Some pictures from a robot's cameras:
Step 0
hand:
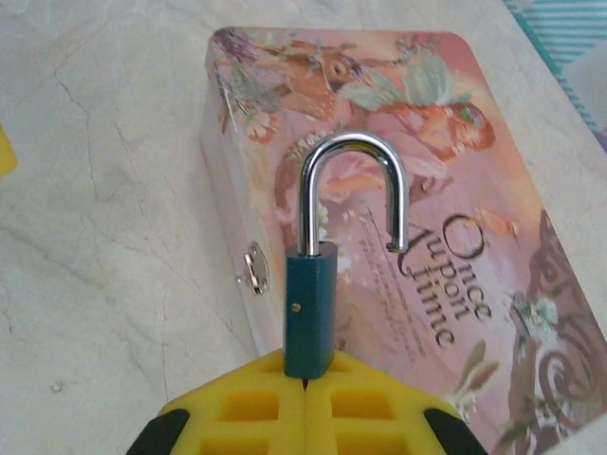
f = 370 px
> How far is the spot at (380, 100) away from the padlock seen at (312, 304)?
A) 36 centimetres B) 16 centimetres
B)
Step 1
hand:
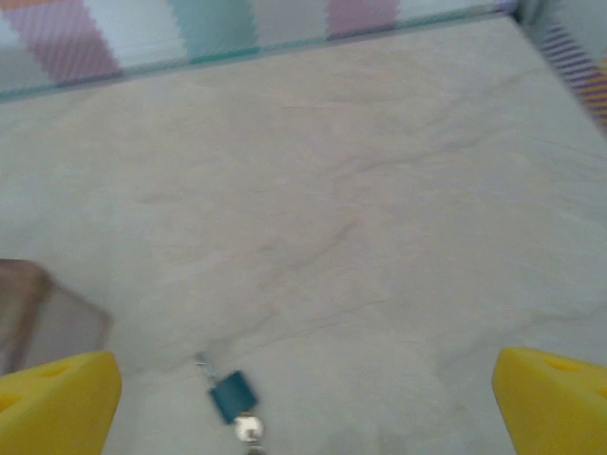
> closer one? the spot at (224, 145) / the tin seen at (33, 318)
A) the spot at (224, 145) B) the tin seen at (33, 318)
B)
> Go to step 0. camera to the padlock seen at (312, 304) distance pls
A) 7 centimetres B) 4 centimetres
A)
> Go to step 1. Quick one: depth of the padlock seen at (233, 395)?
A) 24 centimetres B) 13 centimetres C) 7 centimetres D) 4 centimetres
A)
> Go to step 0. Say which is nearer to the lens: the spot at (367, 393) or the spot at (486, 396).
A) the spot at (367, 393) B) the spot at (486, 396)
A)
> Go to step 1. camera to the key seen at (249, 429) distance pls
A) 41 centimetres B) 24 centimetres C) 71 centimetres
B)
